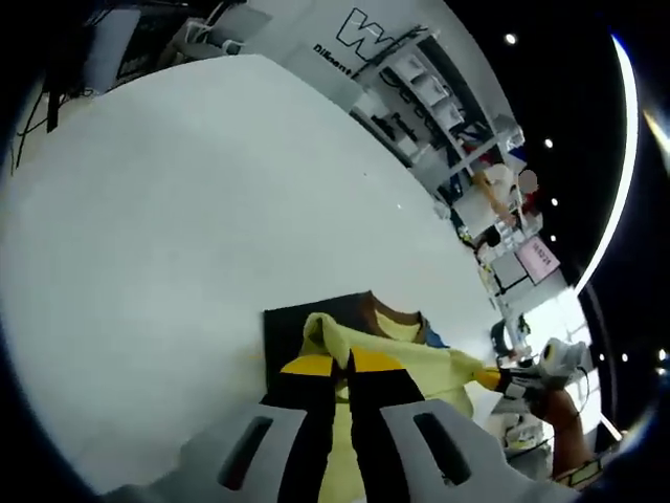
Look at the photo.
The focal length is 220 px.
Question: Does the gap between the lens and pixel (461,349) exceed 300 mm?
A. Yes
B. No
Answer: A. Yes

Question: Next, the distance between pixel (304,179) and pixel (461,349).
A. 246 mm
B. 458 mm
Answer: B. 458 mm

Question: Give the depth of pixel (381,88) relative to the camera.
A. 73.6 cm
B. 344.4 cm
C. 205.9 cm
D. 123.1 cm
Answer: C. 205.9 cm

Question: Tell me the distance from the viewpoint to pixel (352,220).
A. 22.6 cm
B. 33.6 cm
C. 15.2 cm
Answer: B. 33.6 cm

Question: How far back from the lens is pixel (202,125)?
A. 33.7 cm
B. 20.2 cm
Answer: B. 20.2 cm

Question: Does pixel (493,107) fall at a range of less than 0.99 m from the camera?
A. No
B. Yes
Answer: A. No

